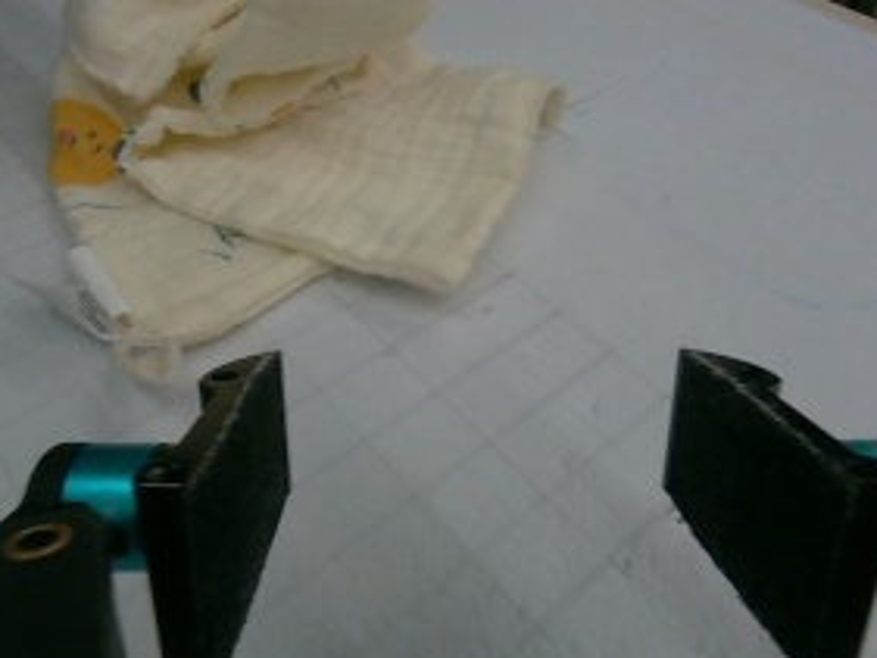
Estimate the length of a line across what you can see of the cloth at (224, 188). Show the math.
Physical span ~ 14.5 cm
Edge pixels: (57, 188), (516, 188)
Apparent span = 516 - 57 = 459 px
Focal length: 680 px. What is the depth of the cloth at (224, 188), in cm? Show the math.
Depth = focal length * physical span / apparent span = 680 * 14.5 / 459 = 21.5 cm
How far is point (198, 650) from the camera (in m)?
0.07
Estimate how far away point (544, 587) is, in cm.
14.6
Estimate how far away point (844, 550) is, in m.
0.07
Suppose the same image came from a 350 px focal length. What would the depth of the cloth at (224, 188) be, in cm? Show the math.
Depth = focal length * physical span / apparent span = 350 * 14.5 / 459 = 11.1 cm
